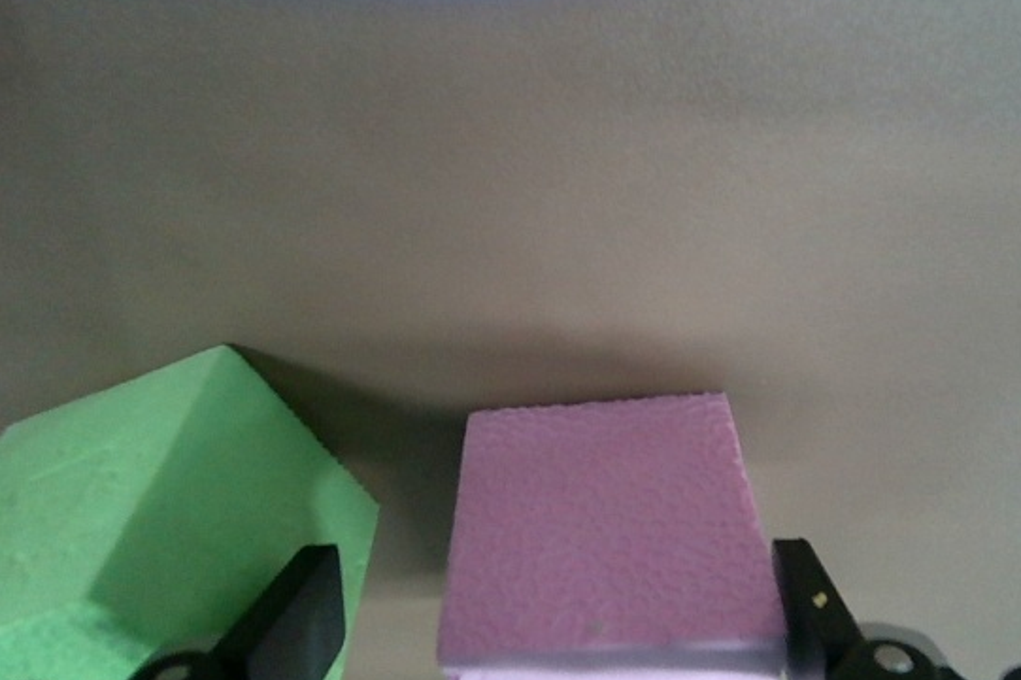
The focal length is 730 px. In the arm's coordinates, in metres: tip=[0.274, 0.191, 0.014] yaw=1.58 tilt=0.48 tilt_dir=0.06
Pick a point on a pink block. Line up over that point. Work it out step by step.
Pink block: at (608, 531)
Where the gripper would land: (559, 479)
Error right in the image ≈ 0.010 m
Error up in the image ≈ 0.026 m (measured in the arm's xy plane; from this camera angle, the point appears below the landing spot)
Image right, in the arm's axes = (cos(yaw), sin(yaw)) = (cos(1.58), sin(1.58)) = (-0.009, 1.000)
Image up, in the arm's axes = (-sin(yaw), cos(yaw)) = (-1.000, -0.009)
Move = error right · image right + error up · image up = 0.010 · (-0.009, 1.000) + 0.026 · (-1.000, -0.009) = (-0.026, 0.010) m
Goal = tip + move = (0.274, 0.191) + (-0.026, 0.010) = (0.248, 0.201) m
Distance to move = √((-0.026)² + 0.010²) = 0.028 m
Lined up already (within 0.02 m)? 0.028 ≥ 0.02, so no
